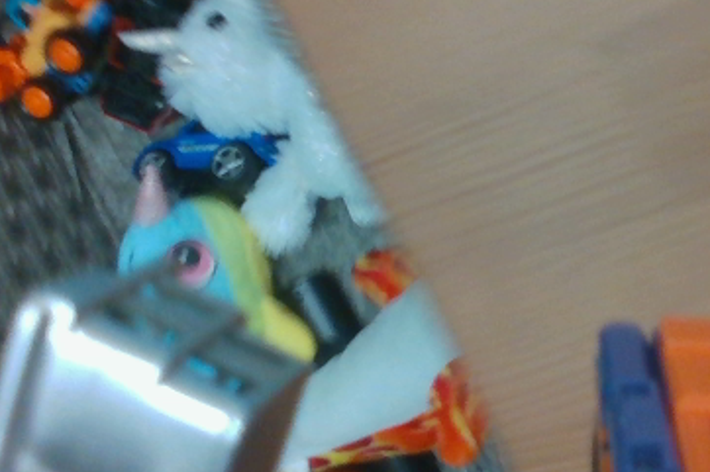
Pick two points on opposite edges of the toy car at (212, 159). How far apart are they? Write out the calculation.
Physical size ≈ 7.9 cm
Edges: (146, 149), (264, 168)
Size in pixels = √((264 − 146)² + (168 − 149)²) = 120 px
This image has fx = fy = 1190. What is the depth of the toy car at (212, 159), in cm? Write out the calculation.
Distance = focal length × physical size ÷ size in pixels = 1190 × 7.9 ÷ 120 = 78.3 cm
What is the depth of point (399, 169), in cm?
28.9
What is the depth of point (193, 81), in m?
0.77
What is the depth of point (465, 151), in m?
0.28
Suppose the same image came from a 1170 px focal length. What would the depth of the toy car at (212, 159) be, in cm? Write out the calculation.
Distance = focal length × physical size ÷ size in pixels = 1170 × 7.9 ÷ 120 = 77.0 cm
